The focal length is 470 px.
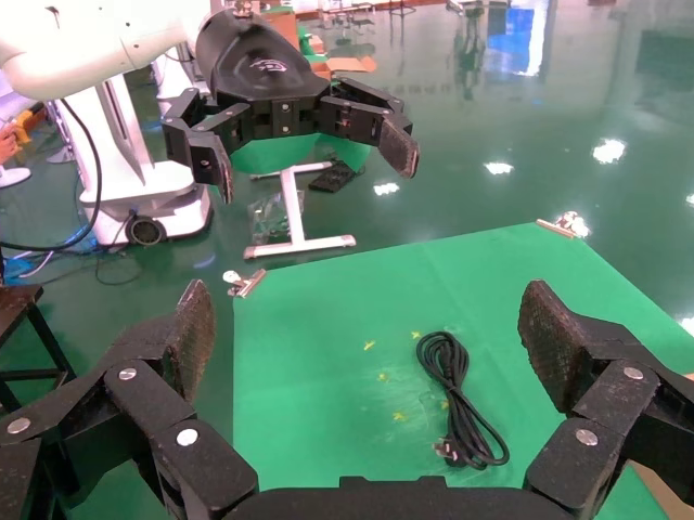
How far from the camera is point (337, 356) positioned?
2.108ft

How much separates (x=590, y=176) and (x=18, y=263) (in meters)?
3.006

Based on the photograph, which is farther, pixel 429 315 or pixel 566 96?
pixel 566 96

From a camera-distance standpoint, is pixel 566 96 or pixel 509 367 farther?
pixel 566 96

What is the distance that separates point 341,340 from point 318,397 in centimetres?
10.4

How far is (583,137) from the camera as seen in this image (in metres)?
2.859

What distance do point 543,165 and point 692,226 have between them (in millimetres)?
805

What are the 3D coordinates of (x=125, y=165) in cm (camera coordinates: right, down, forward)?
(-110.1, -47.0, 231.1)

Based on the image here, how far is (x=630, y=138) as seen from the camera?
2.794 m

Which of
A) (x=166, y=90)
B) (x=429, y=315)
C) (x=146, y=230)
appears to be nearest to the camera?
(x=429, y=315)

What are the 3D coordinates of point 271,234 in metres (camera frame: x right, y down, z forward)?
(-0.397, -0.133, 2.472)

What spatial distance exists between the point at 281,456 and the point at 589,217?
205.8 cm

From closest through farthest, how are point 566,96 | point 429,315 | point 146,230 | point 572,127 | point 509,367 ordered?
point 509,367, point 429,315, point 146,230, point 572,127, point 566,96

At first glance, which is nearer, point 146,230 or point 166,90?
point 146,230

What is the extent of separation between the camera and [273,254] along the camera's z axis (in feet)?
7.665

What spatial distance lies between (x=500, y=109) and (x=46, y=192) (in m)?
3.204

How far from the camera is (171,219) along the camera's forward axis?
252.1cm

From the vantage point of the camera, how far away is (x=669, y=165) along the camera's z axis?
2477 millimetres

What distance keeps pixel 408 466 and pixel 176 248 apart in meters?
2.262

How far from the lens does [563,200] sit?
7.518 ft

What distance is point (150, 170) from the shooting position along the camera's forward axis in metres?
2.471

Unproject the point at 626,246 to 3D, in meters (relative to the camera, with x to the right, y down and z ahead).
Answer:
(1.141, -0.055, 1.957)

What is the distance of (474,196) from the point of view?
8.054ft
